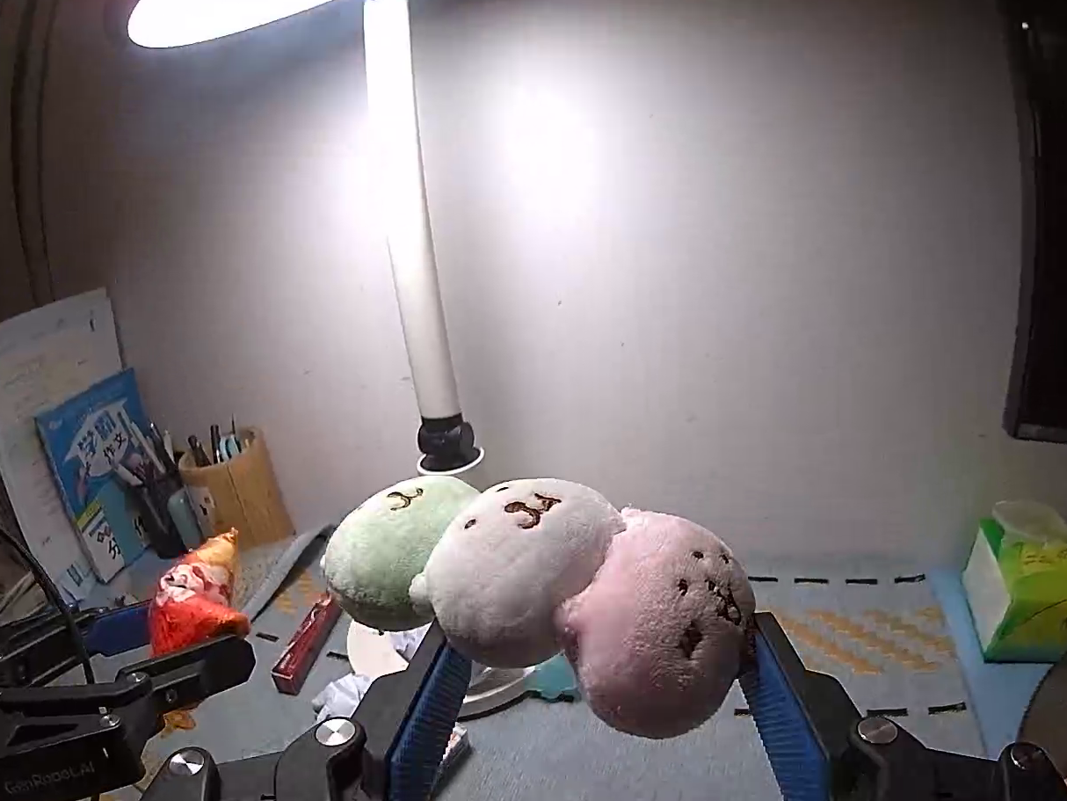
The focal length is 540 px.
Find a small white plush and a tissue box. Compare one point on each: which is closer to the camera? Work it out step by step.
Small white plush: at (527, 545), depth ≈ 9.6 cm
Tissue box: at (1040, 597), depth ≈ 23.7 cm
Depths: 9.6 < 23.7
Closer to the camera: small white plush
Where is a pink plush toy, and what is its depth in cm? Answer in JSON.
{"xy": [654, 637], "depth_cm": 8.8}
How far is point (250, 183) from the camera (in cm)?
34.4
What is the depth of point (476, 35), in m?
0.272
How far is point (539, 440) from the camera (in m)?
0.402
